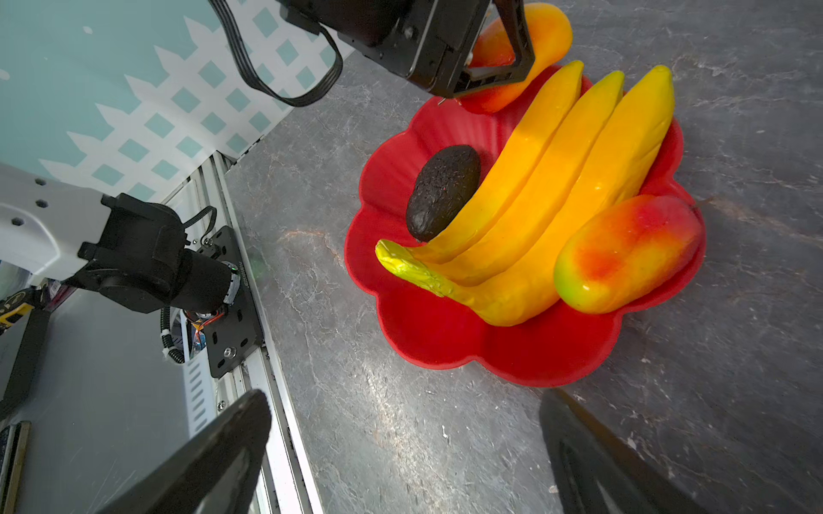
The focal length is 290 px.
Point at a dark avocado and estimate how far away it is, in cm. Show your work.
Position in the image: (447, 183)
Opposite edges: (408, 229), (474, 149)
Size in pixels = sqrt((474 - 408)^2 + (229 - 149)^2) = 104 px
Actual size: about 8.8 cm
Distance = focal length * actual size / size in pixels = 290 * 8.8 / 104 = 24.5 cm
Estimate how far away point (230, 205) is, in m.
0.461
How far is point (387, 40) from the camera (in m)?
0.150
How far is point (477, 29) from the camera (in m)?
0.141
